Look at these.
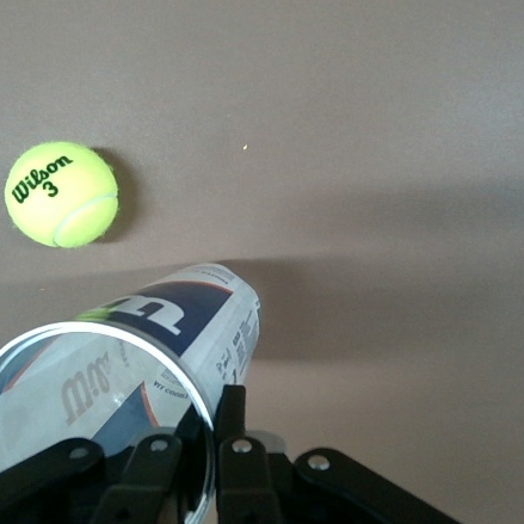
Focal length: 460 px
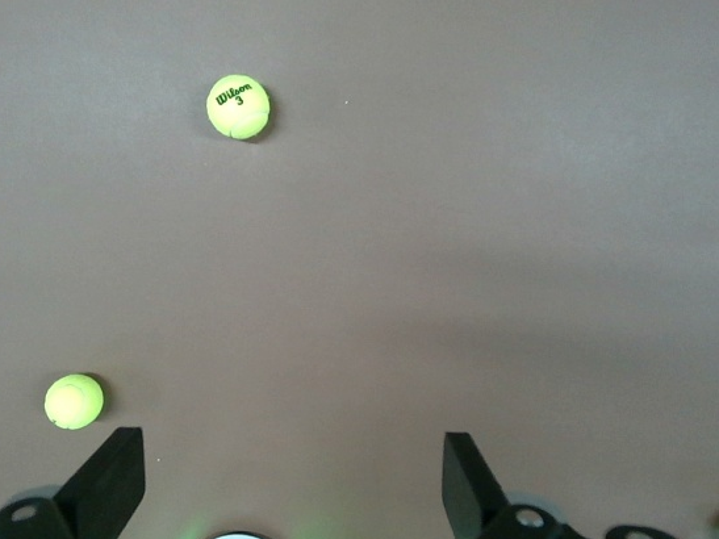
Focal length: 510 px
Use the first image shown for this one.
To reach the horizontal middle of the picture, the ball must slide right.
